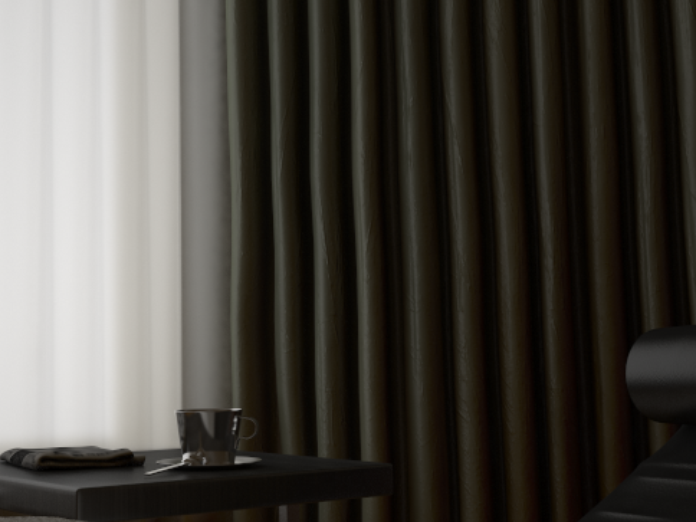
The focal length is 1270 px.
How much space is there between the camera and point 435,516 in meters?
2.59

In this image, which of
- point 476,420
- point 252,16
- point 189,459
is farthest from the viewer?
point 252,16

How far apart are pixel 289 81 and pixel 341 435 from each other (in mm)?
767

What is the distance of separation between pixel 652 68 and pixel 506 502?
93 centimetres

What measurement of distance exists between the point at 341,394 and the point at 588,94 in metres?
0.81

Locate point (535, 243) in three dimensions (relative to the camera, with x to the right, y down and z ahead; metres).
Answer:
(0.39, -0.04, 2.71)

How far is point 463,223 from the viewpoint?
2633 mm

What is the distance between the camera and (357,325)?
9.00 ft

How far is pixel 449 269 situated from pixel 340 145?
1.16 ft

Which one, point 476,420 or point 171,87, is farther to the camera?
point 171,87

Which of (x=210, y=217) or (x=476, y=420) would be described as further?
(x=210, y=217)

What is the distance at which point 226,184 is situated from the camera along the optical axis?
9.48ft

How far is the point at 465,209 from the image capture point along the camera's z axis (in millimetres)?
2635

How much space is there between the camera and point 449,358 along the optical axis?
2.69m

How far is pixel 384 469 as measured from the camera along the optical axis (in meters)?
1.83

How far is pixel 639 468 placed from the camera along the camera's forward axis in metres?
1.76

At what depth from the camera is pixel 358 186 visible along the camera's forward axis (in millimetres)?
2684

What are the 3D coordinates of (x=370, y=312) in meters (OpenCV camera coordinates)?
(0.04, 0.11, 2.65)

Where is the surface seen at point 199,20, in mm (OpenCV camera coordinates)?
(-342, -552, 2877)

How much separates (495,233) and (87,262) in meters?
0.87

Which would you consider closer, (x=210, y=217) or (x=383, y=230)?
(x=383, y=230)

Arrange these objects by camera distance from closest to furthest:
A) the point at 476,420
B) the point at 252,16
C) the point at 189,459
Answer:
the point at 189,459
the point at 476,420
the point at 252,16

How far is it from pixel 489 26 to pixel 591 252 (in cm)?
52
